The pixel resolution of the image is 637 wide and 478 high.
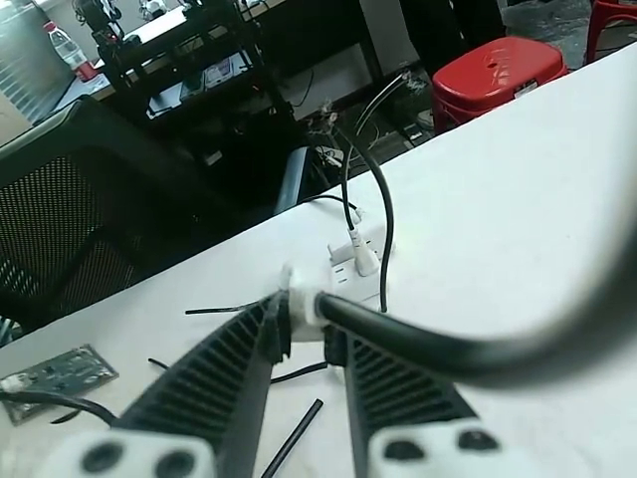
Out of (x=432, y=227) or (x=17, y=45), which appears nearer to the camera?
(x=432, y=227)

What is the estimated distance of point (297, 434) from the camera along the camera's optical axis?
28.4 centimetres

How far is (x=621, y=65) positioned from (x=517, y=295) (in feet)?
0.884

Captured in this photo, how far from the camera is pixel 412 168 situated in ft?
1.410

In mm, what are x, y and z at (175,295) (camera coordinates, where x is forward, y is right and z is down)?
(443, -151, 55)

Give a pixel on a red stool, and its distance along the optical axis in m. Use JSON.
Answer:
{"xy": [498, 75], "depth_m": 0.974}

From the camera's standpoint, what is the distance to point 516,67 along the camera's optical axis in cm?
96.6

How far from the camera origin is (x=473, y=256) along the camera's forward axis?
32.9 centimetres

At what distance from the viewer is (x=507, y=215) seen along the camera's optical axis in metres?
0.342

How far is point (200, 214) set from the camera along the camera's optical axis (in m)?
0.534

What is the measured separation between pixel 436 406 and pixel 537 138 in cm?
36.0

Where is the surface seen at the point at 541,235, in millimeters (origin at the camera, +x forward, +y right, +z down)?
(317, 150, -3)

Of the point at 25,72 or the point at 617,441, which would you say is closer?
the point at 617,441

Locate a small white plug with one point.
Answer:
(301, 300)

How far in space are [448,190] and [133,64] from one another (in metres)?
0.808

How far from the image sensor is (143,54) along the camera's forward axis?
3.032 ft

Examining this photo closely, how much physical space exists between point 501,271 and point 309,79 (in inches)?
58.07

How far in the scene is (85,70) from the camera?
4.274 feet

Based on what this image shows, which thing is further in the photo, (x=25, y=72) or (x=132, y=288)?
(x=25, y=72)
